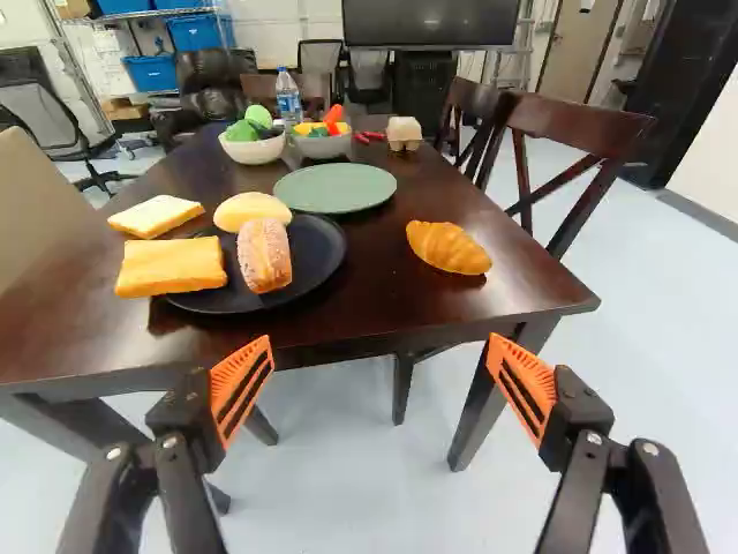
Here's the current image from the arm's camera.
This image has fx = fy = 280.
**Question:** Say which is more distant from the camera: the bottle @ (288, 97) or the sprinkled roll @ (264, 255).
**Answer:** The bottle.

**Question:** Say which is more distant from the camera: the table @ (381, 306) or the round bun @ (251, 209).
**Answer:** The round bun.

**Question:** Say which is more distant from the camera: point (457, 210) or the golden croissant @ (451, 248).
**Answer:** Point (457, 210).

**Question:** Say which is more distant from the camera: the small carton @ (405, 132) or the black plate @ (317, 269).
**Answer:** The small carton.

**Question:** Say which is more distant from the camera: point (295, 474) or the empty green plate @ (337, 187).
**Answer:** Point (295, 474).

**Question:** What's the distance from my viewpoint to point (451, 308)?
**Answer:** 12.9 inches.

